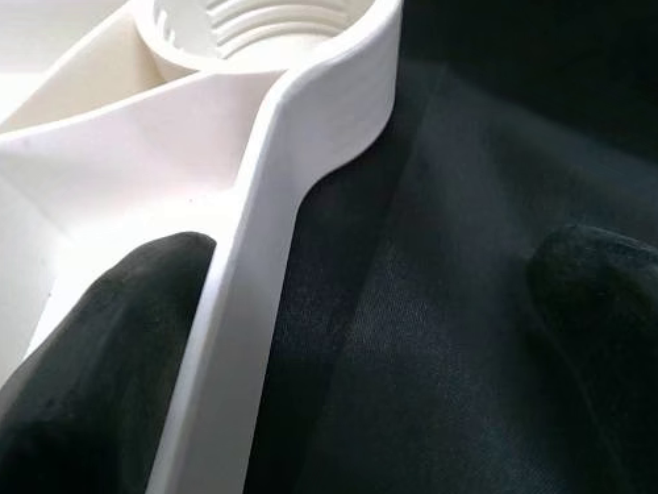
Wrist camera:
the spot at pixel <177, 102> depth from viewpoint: 100 millimetres.
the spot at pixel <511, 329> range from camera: 100 millimetres.
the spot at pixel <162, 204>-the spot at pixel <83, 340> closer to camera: The spot at pixel <83, 340>.
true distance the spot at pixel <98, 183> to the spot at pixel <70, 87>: 24 millimetres.
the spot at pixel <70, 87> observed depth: 118 millimetres.
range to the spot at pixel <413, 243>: 113 millimetres.
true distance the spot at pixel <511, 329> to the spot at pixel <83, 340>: 73 millimetres.
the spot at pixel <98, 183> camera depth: 113 millimetres.
